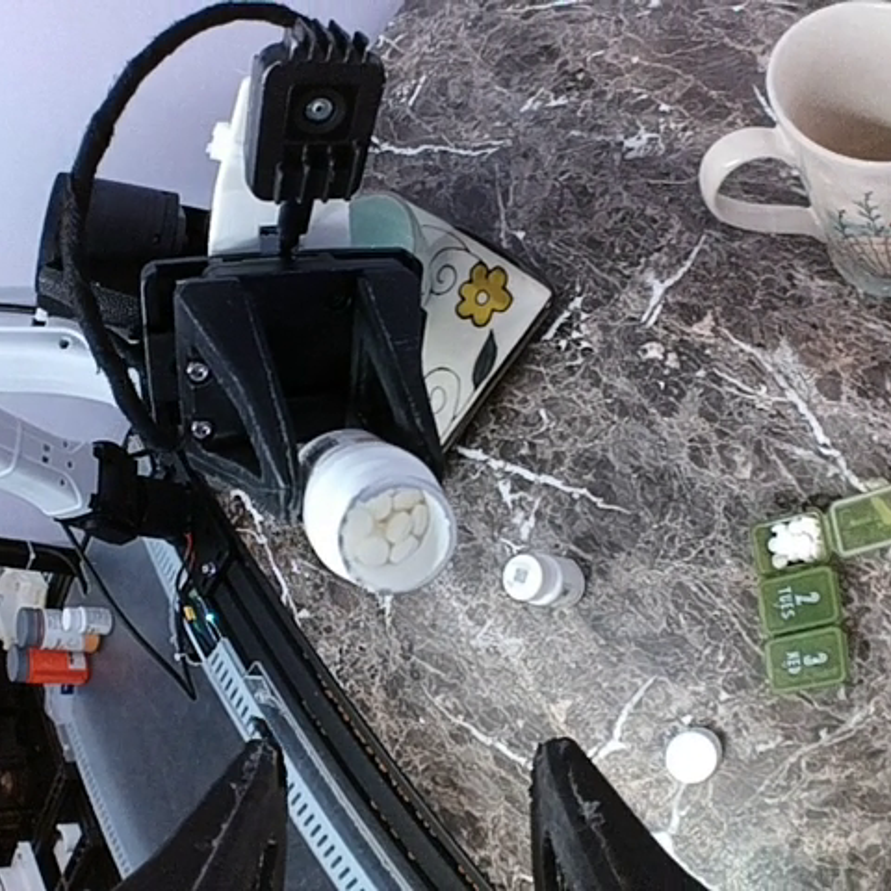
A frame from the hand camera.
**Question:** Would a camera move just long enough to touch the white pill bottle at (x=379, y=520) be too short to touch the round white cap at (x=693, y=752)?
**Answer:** Yes

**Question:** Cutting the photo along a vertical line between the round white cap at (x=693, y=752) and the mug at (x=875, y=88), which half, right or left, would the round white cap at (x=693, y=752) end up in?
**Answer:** Left

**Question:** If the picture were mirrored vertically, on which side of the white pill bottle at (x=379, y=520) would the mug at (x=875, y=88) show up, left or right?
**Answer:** Right

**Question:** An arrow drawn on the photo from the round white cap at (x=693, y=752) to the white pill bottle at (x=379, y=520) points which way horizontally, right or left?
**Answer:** Left

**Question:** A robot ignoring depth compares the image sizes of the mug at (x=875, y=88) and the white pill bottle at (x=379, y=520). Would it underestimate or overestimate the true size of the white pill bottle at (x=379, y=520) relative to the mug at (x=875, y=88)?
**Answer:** Overestimate

